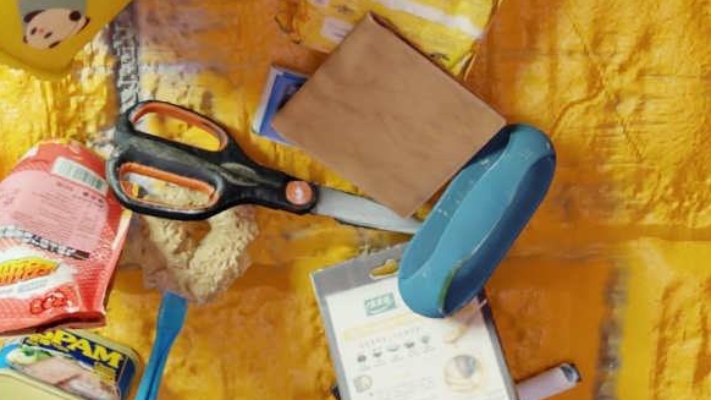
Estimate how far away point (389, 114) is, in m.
0.702
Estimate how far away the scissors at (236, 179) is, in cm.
74.8
